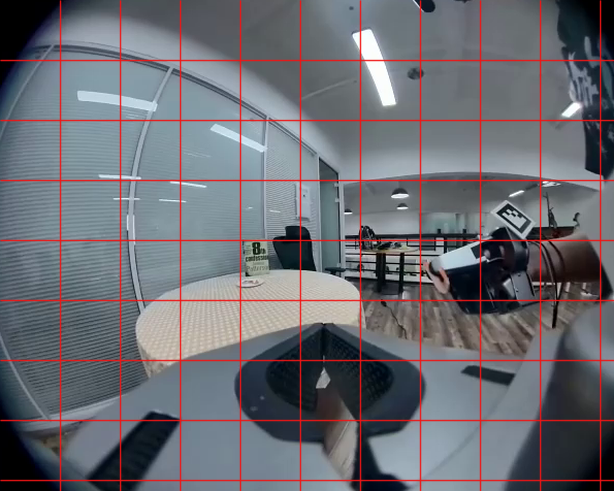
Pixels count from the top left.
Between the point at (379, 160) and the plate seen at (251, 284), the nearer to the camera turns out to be the plate seen at (251, 284).
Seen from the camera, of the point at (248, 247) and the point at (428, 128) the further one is the point at (428, 128).
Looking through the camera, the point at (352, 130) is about two hundred ninety-three centimetres away.
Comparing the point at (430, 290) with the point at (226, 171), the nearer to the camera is the point at (226, 171).
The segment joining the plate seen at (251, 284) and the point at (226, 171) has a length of ninety-eight centimetres.
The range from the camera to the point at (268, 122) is one hundred fifty centimetres.
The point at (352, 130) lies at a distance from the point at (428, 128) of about one hundred fifty-nine centimetres.
